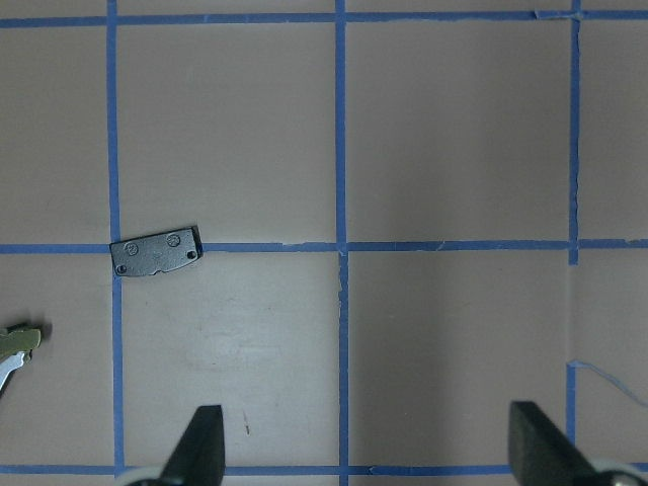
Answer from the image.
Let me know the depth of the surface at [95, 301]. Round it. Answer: About 0.50 m
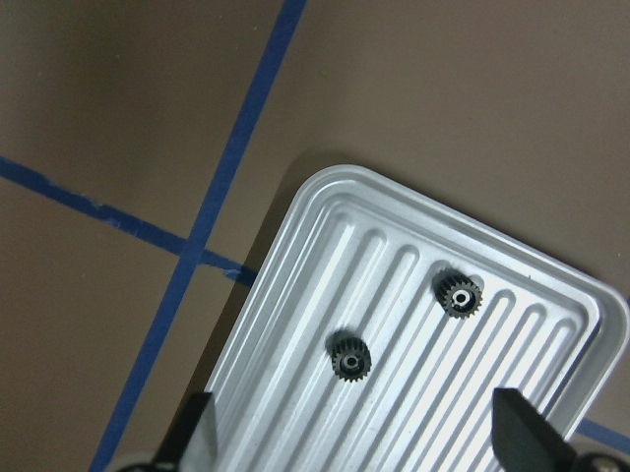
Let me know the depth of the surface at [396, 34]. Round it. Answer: About 0.23 m
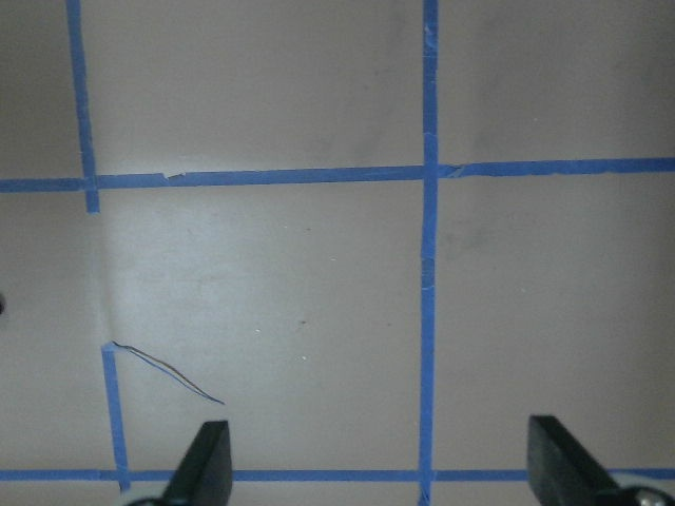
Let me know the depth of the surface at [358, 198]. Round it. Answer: About 0.35 m
